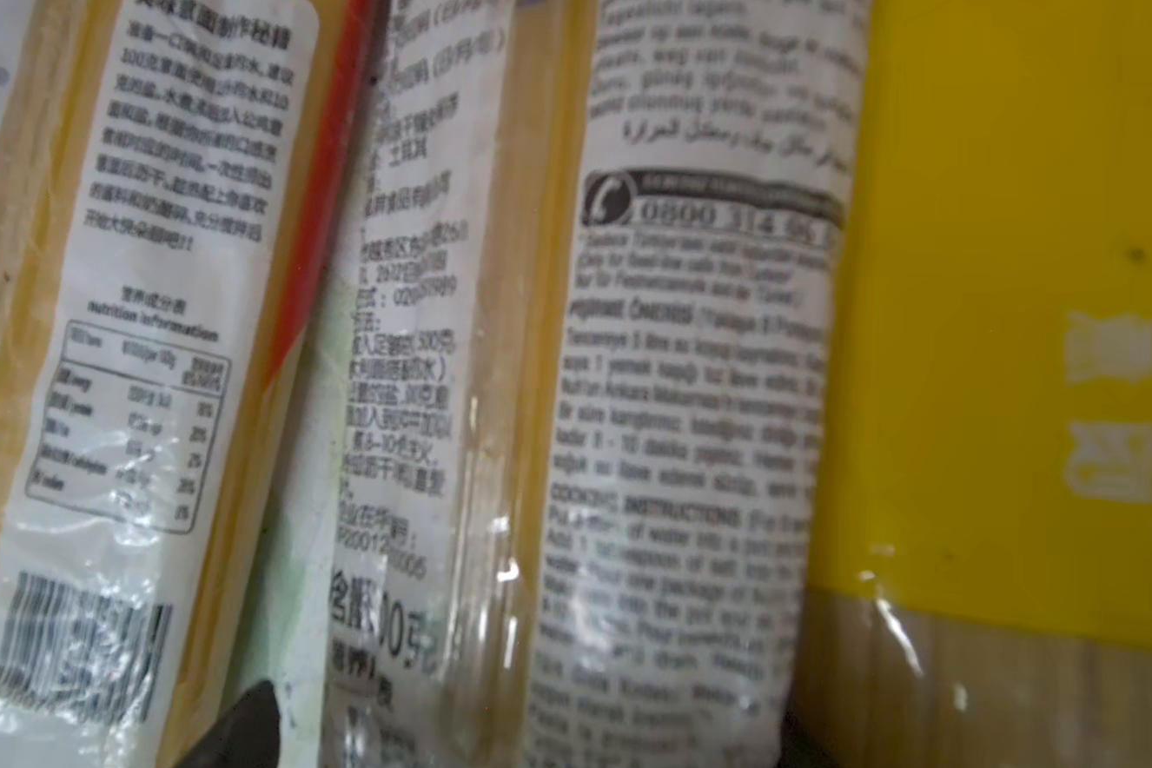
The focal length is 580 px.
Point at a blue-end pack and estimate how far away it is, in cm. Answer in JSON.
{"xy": [677, 374], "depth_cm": 7.1}
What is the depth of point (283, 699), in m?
0.119
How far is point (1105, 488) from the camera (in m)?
0.072
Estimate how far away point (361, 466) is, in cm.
9.5
